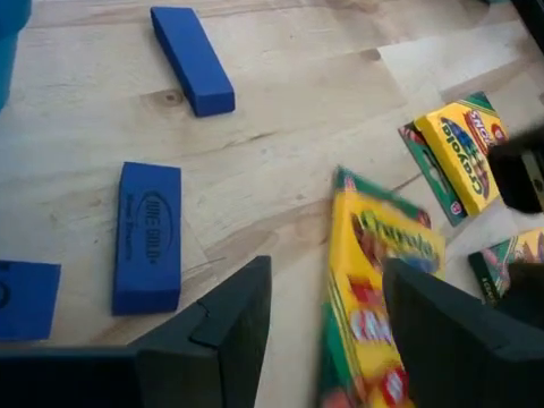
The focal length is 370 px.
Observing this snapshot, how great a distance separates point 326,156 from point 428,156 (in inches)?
3.35

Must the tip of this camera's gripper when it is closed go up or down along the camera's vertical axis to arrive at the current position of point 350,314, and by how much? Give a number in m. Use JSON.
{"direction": "down", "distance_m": 0.027}

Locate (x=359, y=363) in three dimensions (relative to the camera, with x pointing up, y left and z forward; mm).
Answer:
(-65, -36, 147)

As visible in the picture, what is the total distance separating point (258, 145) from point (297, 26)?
0.088 metres

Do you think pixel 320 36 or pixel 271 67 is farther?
pixel 320 36

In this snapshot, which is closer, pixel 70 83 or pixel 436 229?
pixel 70 83

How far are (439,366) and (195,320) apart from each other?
4.9 cm

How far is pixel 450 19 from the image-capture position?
0.319m

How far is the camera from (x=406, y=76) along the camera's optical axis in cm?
25.0

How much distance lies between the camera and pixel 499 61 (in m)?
0.345

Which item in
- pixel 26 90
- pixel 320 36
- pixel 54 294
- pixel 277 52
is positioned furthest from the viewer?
pixel 320 36

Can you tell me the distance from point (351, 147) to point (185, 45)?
0.097 meters

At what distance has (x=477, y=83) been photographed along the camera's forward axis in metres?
0.306

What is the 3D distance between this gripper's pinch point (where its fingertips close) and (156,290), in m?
0.055

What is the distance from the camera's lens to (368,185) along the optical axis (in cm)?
19.0

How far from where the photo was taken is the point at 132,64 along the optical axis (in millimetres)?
149

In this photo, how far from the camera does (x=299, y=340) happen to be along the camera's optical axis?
0.476 ft

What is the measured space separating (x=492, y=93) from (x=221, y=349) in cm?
34.8

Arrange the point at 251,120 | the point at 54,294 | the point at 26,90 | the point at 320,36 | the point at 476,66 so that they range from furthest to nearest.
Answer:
the point at 476,66 → the point at 320,36 → the point at 251,120 → the point at 26,90 → the point at 54,294

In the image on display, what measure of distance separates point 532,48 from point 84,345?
522mm

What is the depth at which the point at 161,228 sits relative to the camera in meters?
0.126

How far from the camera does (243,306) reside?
74 mm

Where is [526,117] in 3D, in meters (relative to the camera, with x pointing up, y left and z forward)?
(0.083, -0.245, 0.336)

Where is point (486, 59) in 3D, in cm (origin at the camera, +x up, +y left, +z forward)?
(13.6, -20.3, 33.3)

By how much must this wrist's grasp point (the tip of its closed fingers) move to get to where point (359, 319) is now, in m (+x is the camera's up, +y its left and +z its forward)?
(-0.029, -0.021, 0.047)

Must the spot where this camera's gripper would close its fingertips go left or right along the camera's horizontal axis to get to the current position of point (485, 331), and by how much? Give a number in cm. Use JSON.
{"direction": "right", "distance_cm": 2.0}
